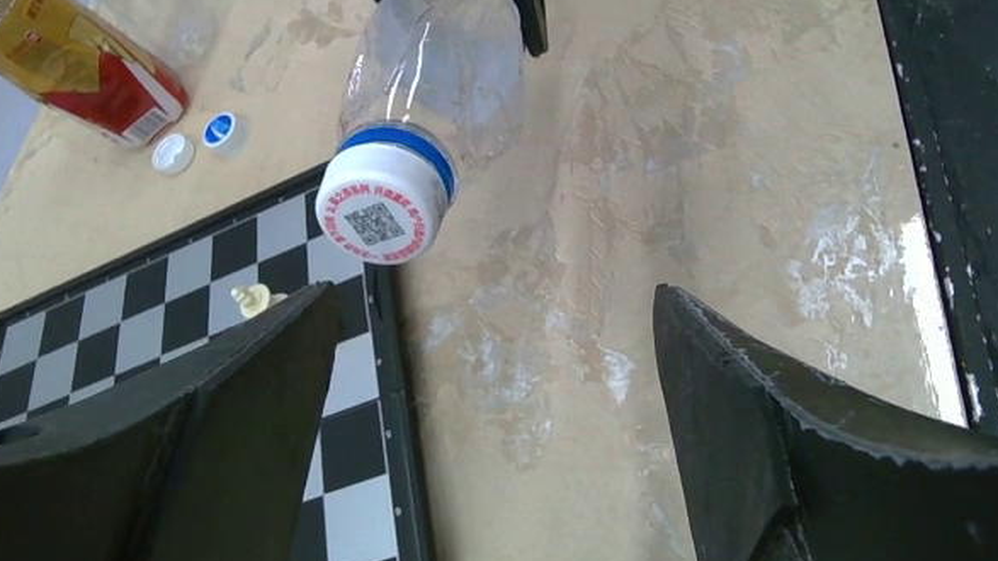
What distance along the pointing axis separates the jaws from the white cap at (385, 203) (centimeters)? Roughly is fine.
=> 2 centimeters.
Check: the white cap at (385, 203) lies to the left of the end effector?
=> Yes.
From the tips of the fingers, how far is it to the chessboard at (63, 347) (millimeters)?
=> 414 millimeters.
